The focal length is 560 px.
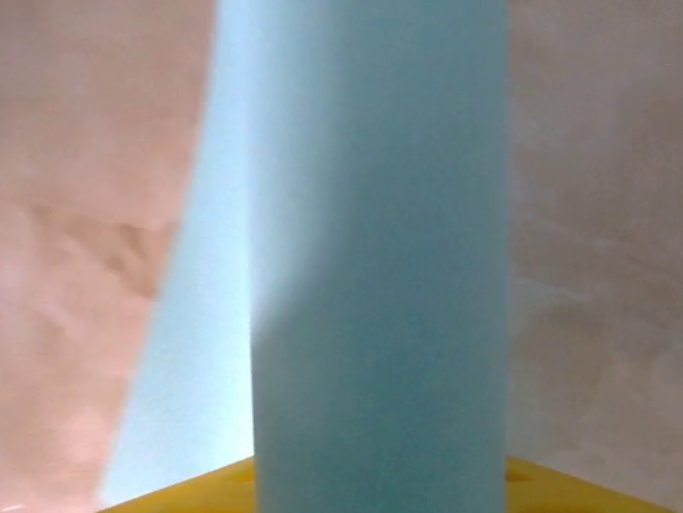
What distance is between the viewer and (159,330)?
168 mm

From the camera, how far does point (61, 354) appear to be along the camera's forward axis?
186 millimetres

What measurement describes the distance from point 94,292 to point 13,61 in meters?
0.07

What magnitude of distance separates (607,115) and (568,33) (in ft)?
0.06

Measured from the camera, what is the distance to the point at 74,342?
0.18 metres

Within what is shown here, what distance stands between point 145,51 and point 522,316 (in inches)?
4.78

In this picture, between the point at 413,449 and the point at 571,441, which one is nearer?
the point at 413,449

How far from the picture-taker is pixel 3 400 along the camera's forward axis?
202 mm

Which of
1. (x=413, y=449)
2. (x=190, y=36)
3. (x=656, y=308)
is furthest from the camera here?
(x=190, y=36)

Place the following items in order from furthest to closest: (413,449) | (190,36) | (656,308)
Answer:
(190,36) > (656,308) > (413,449)

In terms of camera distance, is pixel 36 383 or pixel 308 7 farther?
pixel 36 383

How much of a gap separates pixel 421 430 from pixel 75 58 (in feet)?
0.52

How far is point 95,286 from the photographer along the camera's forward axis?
0.577 feet

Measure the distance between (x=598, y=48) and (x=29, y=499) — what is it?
0.23 m

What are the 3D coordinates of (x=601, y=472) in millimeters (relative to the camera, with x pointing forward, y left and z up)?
(122, -59, -49)

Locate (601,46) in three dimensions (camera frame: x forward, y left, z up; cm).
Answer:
(11.0, -5.3, 4.3)

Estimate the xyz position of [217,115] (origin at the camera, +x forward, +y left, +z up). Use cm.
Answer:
(14.9, 3.2, 3.7)

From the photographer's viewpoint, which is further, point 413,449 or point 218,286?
point 218,286

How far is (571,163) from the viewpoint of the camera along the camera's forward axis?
116mm

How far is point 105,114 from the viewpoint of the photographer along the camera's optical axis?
16.4 centimetres

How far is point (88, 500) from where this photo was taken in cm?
19.2

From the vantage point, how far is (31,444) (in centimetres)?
19.9

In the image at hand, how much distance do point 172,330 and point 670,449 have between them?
0.13 m
